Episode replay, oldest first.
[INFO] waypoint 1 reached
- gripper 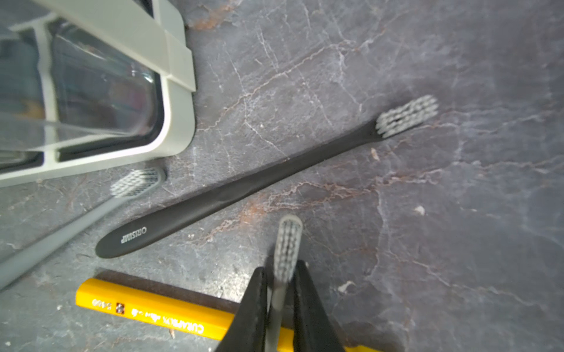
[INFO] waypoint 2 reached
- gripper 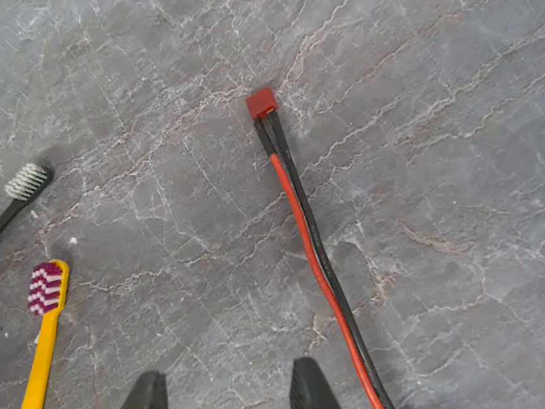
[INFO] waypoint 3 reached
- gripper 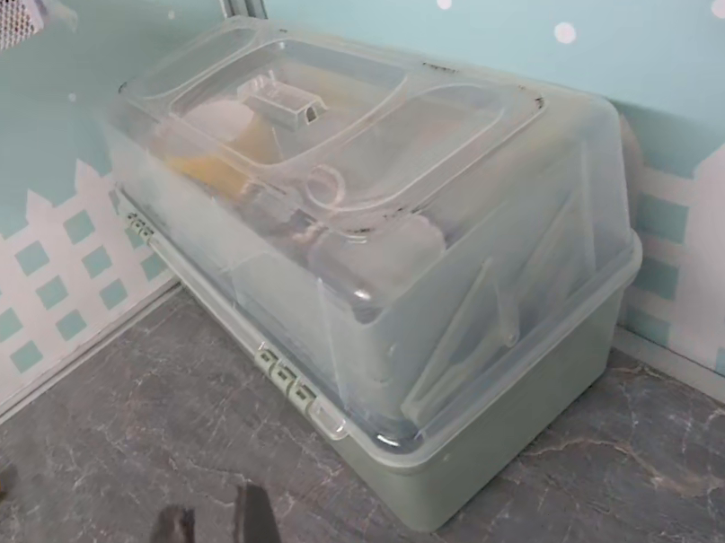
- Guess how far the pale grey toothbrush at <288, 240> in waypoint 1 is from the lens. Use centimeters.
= 9.8
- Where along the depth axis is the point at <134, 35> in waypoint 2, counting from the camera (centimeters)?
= 23.9
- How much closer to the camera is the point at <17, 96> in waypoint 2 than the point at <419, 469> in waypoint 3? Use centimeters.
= 12.2
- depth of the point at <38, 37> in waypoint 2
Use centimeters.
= 25.0
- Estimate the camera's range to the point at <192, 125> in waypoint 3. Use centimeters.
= 44.3
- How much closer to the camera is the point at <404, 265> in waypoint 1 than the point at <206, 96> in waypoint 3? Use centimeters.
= 38.3
